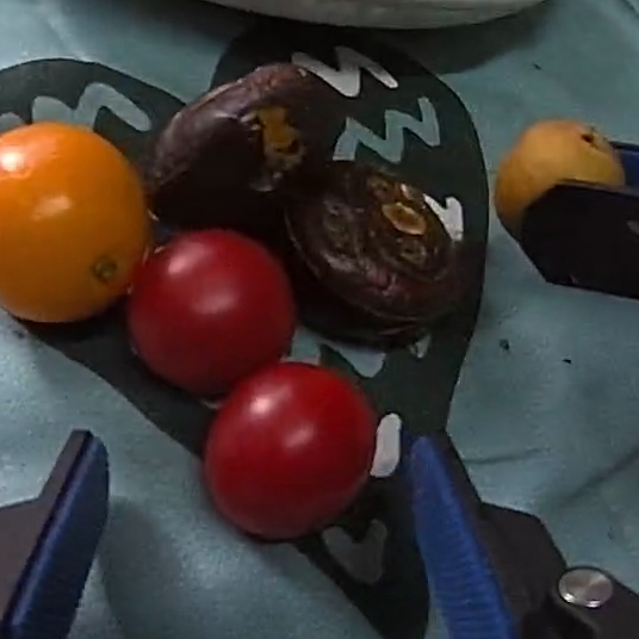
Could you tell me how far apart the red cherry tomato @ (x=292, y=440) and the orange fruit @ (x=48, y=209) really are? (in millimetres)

The segment joining the red cherry tomato @ (x=292, y=440) and the orange fruit @ (x=48, y=209) has a length of 57 mm.

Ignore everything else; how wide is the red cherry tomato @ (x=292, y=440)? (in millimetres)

The width of the red cherry tomato @ (x=292, y=440) is 27 mm.

